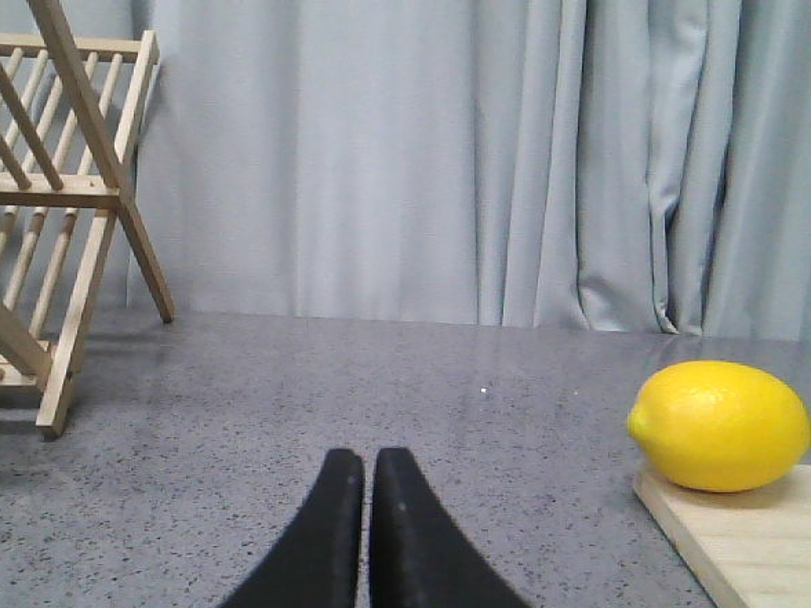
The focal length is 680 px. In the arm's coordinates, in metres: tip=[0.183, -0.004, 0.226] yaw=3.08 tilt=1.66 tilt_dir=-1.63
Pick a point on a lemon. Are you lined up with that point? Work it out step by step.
Lemon: pixel (720, 426)
Where the gripper would land if lowered straight down: below the image
Gap right in the image: about 0.167 m
Gap up in the image: about 0.186 m
Image right, in the arm's axes = (cos(yaw), sin(yaw)) = (cos(3.08), sin(3.08)) = (-0.998, 0.062)
Image up, in the arm's axes = (-sin(yaw), cos(yaw)) = (-0.062, -0.998)
Move = gap right * image right + gap up * image up = 0.167 * (-0.998, 0.062) + 0.186 * (-0.062, -0.998) = (-0.178, -0.175) m
New position = tip + move = (0.183, -0.004) + (-0.178, -0.175) = (0.005, -0.179) m
Distance to move = sqrt((-0.178)^2 + (-0.175)^2) = 0.250 m
Lined up (within 0.02 m)? 0.250 >= 0.02, so no
